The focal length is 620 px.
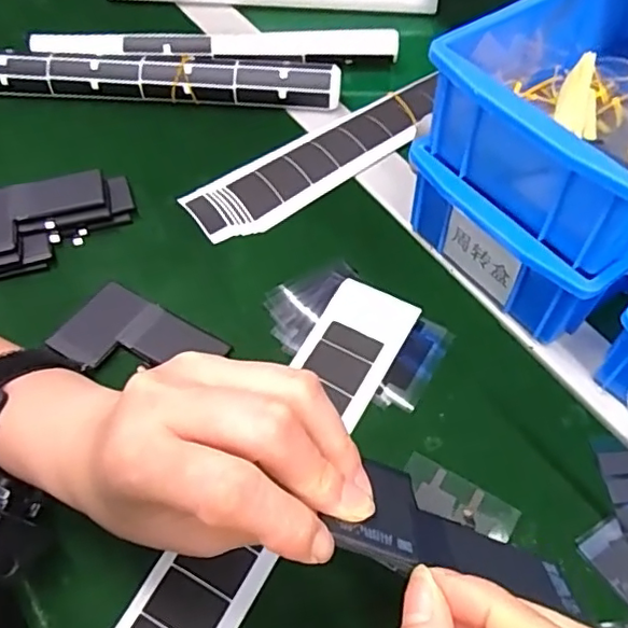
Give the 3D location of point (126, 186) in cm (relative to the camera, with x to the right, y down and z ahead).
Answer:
(-13.2, -8.8, 43.7)

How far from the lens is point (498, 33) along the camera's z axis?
0.347m

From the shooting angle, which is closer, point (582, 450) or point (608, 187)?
point (608, 187)

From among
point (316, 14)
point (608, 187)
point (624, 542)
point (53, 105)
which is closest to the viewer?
point (608, 187)

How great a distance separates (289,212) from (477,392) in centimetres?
17.7

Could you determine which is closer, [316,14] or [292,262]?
[292,262]

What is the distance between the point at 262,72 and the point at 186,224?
0.138 m

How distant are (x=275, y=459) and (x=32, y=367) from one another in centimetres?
15.3

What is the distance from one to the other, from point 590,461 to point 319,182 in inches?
9.81

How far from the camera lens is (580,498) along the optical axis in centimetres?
31.7

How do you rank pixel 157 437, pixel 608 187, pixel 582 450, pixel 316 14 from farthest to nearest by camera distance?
1. pixel 316 14
2. pixel 582 450
3. pixel 608 187
4. pixel 157 437

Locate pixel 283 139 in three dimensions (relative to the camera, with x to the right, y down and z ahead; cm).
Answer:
(-2.3, -12.7, 46.5)

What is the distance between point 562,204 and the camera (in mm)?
303

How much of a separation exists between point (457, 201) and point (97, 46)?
33.3 cm

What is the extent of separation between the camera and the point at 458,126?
1.123 feet

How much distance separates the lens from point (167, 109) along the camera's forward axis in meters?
0.495

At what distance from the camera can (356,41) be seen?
51.1 centimetres

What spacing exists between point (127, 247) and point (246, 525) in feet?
0.976

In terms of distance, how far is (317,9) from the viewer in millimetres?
577

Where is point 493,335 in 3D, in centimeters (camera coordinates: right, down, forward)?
(10.9, 1.4, 37.9)

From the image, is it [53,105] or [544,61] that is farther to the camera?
[53,105]

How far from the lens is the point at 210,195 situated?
0.433 metres

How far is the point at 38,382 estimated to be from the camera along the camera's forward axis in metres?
0.268
